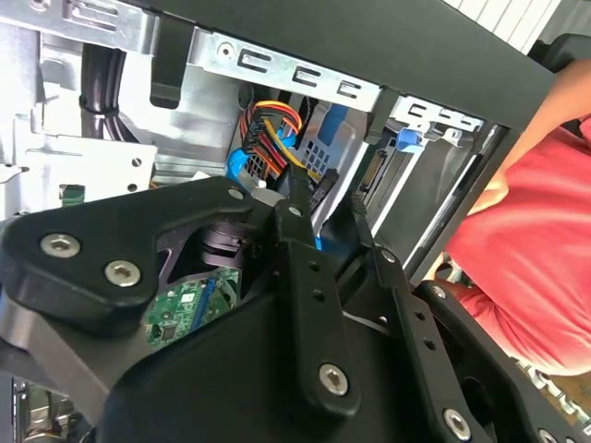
Operator: Tell me: the point at (526, 308) or the point at (225, 429), which is nearer the camera?
Robot: point at (225, 429)
Operator: Estimate the camera's range to the point at (543, 236). Report lengths in cm. Just the number.
Robot: 66.4
Operator: What's the range from the camera to the point at (208, 196) in cm? Just the number.
Robot: 10.3
Operator: What's the depth of the point at (266, 227) in this frame in cm? Just the number.
Robot: 11.4
Operator: how far is the point at (266, 227) from the point at (543, 236) in real life
Report lengths in cm. Just the number.
Robot: 72.1
Operator: Along the viewing direction, how far away is the point at (30, 148) in cm? Just the number.
Robot: 10.8
Operator: What's the camera's distance to the point at (79, 186) in cm? Just the number.
Robot: 12.4
